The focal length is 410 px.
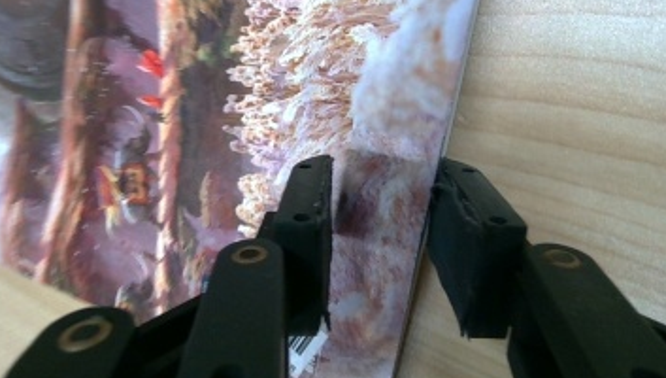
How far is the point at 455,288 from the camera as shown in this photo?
8.5cm

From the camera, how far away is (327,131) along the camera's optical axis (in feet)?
0.41

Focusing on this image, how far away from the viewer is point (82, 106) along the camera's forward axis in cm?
16.1

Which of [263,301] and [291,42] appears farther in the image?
[291,42]

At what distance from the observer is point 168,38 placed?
0.469 feet

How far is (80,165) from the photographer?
16.6 centimetres

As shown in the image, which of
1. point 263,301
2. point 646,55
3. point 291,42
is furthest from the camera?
point 291,42

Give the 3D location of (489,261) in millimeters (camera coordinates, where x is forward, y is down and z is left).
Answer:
(75, 13, -29)

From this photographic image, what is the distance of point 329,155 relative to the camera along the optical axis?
0.12m

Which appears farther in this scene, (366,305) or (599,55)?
(366,305)

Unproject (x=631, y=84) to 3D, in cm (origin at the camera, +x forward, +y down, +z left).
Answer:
(9.7, -2.6, -7.4)

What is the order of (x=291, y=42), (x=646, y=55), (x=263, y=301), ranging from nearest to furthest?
(x=263, y=301) < (x=646, y=55) < (x=291, y=42)

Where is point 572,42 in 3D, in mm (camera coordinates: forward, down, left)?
(100, -37, -61)

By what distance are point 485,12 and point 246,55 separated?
74mm

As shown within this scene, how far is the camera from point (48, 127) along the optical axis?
0.17 meters

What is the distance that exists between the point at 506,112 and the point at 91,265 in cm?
16.7

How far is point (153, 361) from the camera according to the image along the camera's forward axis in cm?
6.5

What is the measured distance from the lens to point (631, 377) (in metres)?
0.05

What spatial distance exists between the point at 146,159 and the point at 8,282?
0.334 ft

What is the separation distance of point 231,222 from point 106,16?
0.293 feet

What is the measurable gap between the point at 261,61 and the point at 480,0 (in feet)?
0.22

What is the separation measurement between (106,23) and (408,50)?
11.3 centimetres

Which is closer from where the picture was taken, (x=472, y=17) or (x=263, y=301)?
(x=263, y=301)
